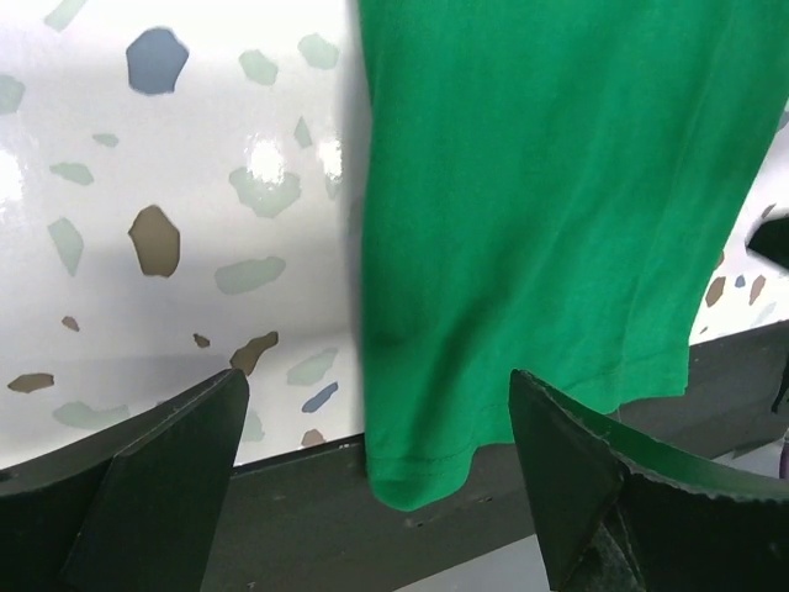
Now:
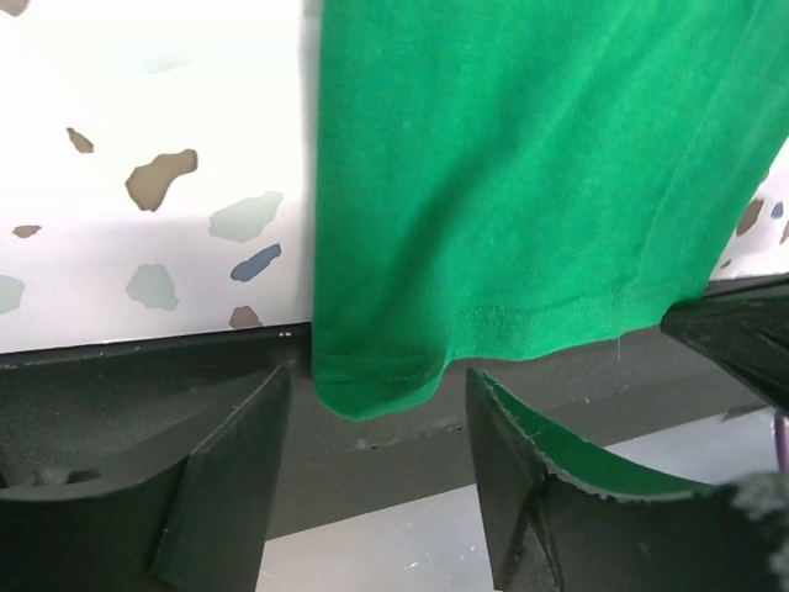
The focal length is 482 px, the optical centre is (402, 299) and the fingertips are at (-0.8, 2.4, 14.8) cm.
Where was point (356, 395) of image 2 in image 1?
[405, 488]
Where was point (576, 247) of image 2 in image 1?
[567, 346]
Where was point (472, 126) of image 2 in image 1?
[475, 281]
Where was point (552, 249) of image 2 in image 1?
[548, 352]
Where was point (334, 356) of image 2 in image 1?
[384, 454]
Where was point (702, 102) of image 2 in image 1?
[651, 227]
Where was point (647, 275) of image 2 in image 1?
[632, 355]
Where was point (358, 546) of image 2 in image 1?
out of view
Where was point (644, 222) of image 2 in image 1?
[621, 319]
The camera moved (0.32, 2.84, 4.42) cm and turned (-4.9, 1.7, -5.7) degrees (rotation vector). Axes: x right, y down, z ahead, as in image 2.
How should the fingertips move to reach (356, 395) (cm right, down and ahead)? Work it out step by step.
Same point in image 1: (405, 488)
Lens distortion: small
Without the rotation = (405, 488) rotated by (4.9, -1.7, 5.7) degrees = (375, 441)
Disparity in y = 441 − 395 = 46 px
Pixels from centre = 441 − 299 = 142 px
Depth = (focal length × move down − pixels from centre × move ahead) ÷ disparity = (482 × 2.84 − 142 × 4.42) ÷ 46 = (1368.88 − 627.64) ÷ 46 = 741.24 ÷ 46 = 16.1 cm
Right of the camera = (x − centre x) × depth ÷ focal length = (356 − 402) × 16.1 ÷ 482 = -1.5 cm
Down from the camera = (y − centre y) × depth ÷ focal length = (395 − 299) × 16.1 ÷ 482 = 3.2 cm
From the fingertips = (right, down, depth) − fingertips = (-1.5, 3.2, 16.1) − (-0.8, 2.4, 14.8) = (-0.7, 0.8, 1.3) cm
Between the fingers? maybe
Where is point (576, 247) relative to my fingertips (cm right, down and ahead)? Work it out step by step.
Same point in image 1: (567, 346)
Lens distortion: small
Without the rotation = (567, 346) rotated by (4.9, -1.7, 5.7) degrees = (547, 320)
Disparity in y = 320 − 247 = 73 px
Pixels from centre = 320 − 299 = 21 px
Depth = (focal length × move down − pixels from centre × move ahead) ÷ disparity = (482 × 2.84 − 21 × 4.42) ÷ 73 = (1368.88 − 92.82) ÷ 73 = 1276.06 ÷ 73 = 17.5 cm
Right of the camera = (x − centre x) × depth ÷ focal length = (576 − 402) × 17.5 ÷ 482 = 6.3 cm
Down from the camera = (y − centre y) × depth ÷ focal length = (247 − 299) × 17.5 ÷ 482 = -1.9 cm
From the fingertips = (right, down, depth) − fingertips = (6.3, -1.9, 17.5) − (-0.8, 2.4, 14.8) = (7.1, -4.3, 2.7) cm
Between the fingers? no
